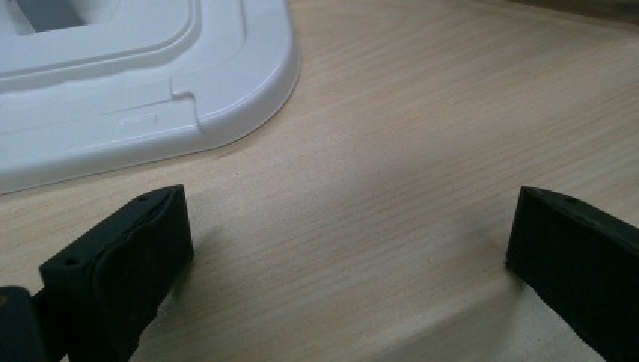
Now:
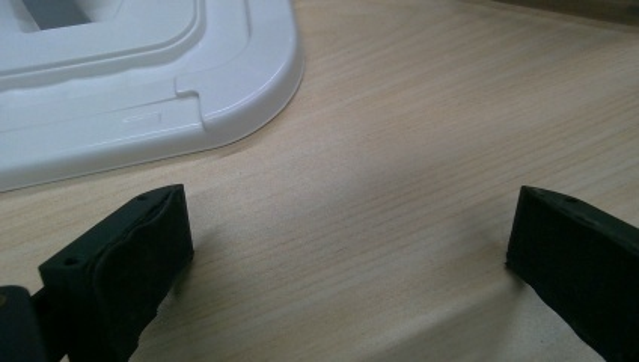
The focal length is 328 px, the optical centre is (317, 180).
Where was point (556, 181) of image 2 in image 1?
[553, 180]
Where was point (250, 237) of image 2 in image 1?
[247, 238]
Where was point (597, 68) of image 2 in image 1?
[593, 66]
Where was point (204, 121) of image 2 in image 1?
[199, 122]
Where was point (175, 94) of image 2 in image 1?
[171, 95]
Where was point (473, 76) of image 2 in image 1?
[470, 75]
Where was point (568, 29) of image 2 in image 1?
[564, 27]
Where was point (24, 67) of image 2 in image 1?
[20, 69]
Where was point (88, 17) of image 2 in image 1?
[83, 19]
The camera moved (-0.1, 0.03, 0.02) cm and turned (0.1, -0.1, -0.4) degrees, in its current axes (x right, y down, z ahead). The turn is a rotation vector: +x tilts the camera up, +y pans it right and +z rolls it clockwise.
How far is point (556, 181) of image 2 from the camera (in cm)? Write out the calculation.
Same point in image 1: (553, 180)
Lens distortion: small
Corrected for the turn = (553, 180) rotated by (-0.1, 0.1, 0.4) degrees = (554, 182)
Parallax in x = 554 - 556 = -2 px, too small to triangulate
Estimated depth: about 10.9 cm
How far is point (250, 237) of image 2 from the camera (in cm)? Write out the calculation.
Same point in image 1: (247, 238)
Lens distortion: small
Corrected for the turn = (247, 238) rotated by (-0.1, 0.1, 0.4) degrees = (247, 238)
Parallax in x = 247 - 250 = -3 px, too small to triangulate
Estimated depth: about 10.1 cm
